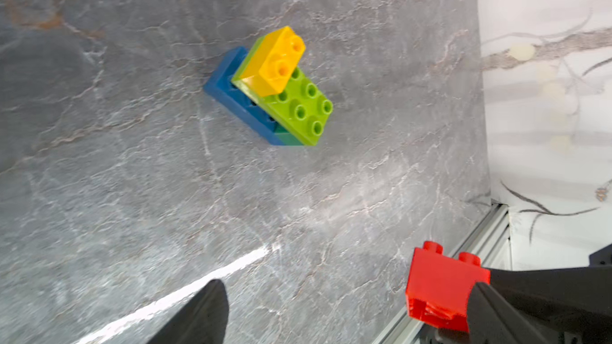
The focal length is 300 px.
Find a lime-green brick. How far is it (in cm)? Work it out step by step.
Position in the image: (301, 108)
Edges: (271, 116), (305, 76)
Span in the image = √((305 - 271)² + (116 - 76)²) = 52 px
Actual span ≈ 3.3 cm
Distance from the camera = focal length · actual span / span in the image = 300 · 3.3 / 52 = 19.0 cm
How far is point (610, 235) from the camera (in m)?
0.587
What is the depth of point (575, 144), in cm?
59.9
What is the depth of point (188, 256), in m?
0.183
